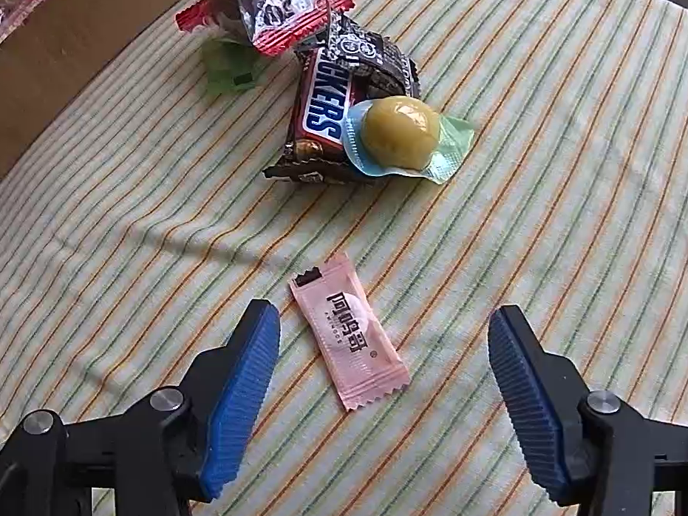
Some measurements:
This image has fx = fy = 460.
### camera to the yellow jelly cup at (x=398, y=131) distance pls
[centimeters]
14.3 cm, roughly.

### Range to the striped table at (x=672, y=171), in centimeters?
Estimated at 14.8 cm.

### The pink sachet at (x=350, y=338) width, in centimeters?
That'd be about 2.0 cm.

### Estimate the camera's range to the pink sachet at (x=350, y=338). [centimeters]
I'd estimate 13.2 cm.

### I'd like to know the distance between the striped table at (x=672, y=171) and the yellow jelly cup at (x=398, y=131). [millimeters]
Around 106 mm, point to point.

